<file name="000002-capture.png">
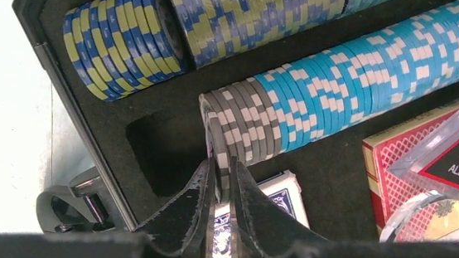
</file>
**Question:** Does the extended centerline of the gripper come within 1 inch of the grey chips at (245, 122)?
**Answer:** Yes

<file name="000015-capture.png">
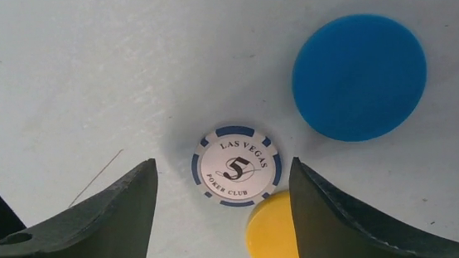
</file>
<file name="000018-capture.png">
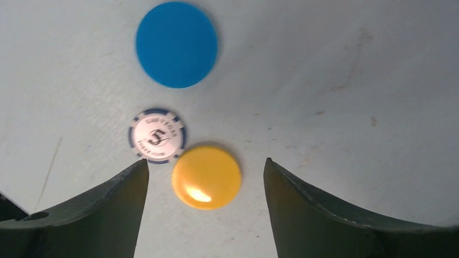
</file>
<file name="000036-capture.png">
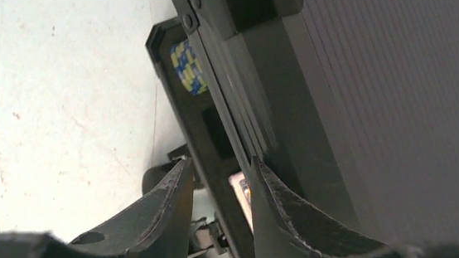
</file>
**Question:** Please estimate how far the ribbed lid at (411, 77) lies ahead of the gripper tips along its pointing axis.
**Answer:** 2.6 inches

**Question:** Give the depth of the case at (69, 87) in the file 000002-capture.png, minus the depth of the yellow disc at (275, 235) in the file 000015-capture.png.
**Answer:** -0.9 inches

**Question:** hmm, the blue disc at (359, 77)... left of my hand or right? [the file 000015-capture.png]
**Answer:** Right

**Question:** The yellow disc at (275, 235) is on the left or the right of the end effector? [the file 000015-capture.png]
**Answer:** Right

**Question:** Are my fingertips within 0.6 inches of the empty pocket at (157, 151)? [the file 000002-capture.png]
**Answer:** No

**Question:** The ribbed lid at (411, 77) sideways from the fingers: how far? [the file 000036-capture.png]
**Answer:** Right 4.1 inches

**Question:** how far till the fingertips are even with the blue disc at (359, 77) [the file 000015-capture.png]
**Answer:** 0.8 inches

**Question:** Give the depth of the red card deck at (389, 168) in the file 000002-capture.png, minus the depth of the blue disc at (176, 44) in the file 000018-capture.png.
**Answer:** 1.1 inches

